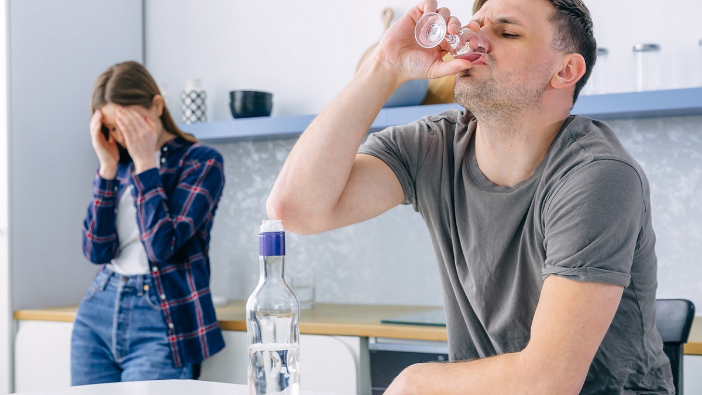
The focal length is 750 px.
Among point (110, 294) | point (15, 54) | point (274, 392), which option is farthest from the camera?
point (15, 54)

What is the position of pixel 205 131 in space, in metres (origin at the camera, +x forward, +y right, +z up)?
(3.07, -0.59, 0.27)

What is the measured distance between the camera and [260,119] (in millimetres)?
2955

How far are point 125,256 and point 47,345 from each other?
0.72 m

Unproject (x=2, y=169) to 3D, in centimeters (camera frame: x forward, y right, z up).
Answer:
(302, -140, 11)

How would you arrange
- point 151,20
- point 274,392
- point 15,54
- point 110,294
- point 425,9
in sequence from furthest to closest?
1. point 151,20
2. point 15,54
3. point 110,294
4. point 425,9
5. point 274,392

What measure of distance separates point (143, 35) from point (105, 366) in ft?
5.97

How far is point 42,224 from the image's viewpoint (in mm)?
3143

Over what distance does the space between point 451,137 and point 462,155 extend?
8 cm

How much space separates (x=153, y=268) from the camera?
2.36 m

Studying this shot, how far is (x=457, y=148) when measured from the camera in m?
1.51

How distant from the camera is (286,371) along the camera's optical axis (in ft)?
3.79

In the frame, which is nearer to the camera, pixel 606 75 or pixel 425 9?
pixel 425 9

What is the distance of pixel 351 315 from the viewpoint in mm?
2693

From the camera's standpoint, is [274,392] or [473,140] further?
[473,140]

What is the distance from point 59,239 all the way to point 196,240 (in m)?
1.07

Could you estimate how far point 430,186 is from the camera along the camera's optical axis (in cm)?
151

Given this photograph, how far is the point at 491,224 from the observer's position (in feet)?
4.59

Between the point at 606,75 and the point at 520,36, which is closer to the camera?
the point at 520,36

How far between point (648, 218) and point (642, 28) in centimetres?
153

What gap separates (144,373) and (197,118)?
4.21ft

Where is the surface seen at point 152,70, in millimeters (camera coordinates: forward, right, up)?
(3566, -940, 601)

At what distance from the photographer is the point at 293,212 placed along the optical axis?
1438 millimetres
